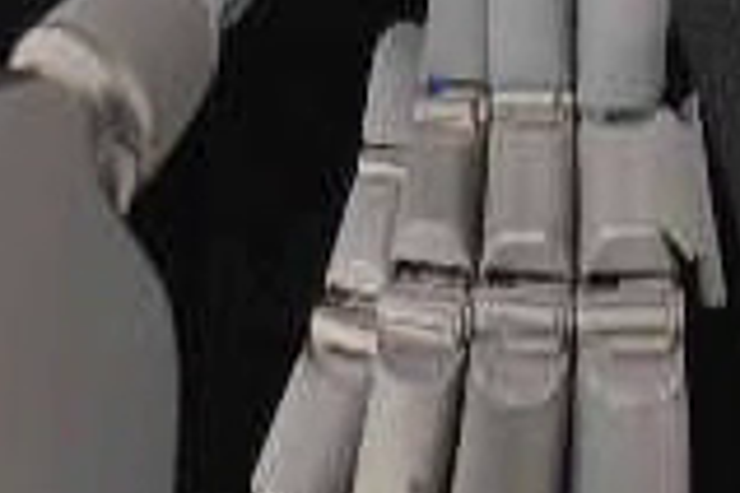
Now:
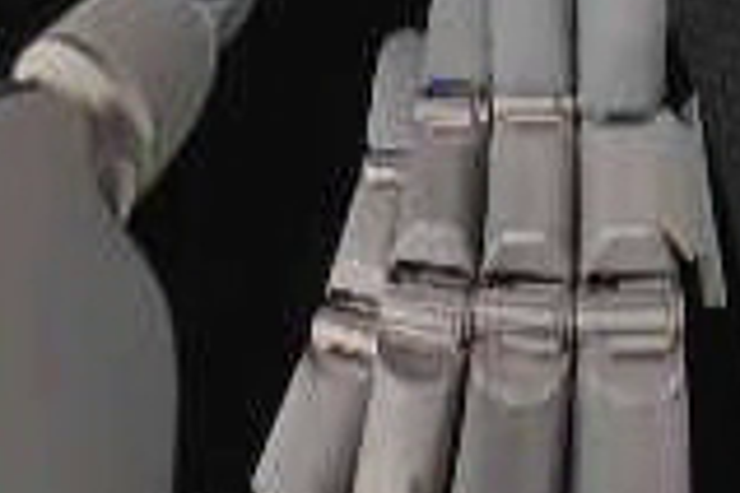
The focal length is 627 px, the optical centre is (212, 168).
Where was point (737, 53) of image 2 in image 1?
[734, 54]
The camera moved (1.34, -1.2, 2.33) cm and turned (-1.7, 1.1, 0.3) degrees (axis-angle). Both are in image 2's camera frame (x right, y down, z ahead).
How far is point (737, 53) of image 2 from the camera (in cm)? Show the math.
Match in image 1: (734, 54)
Lens distortion: too large to triangulate
Depth by eye: about 23.4 cm
